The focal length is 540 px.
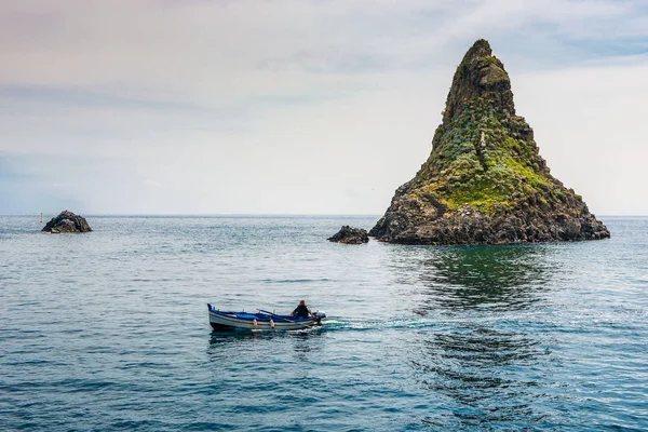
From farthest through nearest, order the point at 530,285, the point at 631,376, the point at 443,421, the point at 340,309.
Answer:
the point at 530,285, the point at 340,309, the point at 631,376, the point at 443,421

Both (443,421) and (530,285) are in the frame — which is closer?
(443,421)

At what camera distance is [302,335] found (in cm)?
4484

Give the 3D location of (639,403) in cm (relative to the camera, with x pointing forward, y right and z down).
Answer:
(2933, 1729, 1026)

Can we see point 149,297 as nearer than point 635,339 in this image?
No

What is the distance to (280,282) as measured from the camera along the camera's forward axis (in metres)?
74.9

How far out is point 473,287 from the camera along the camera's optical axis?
67.6 metres

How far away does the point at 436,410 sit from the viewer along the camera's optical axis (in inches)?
1116

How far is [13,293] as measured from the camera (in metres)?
63.4

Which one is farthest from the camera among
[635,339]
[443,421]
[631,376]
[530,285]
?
[530,285]

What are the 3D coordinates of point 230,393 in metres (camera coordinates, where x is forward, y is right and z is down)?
(30.59, -5.33, 10.15)

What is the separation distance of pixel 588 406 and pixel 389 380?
1102 centimetres

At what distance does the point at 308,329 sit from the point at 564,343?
20445 mm

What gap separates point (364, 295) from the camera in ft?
209

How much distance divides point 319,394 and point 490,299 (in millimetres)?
34278

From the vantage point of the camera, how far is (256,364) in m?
36.5

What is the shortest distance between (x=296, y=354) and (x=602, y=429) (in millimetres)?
20150

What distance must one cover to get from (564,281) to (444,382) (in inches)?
1877

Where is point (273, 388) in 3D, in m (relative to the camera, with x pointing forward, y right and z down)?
(31.64, -2.97, 10.17)

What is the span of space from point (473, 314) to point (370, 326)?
1095 centimetres

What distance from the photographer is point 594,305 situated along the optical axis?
2235 inches

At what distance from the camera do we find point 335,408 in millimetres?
28562
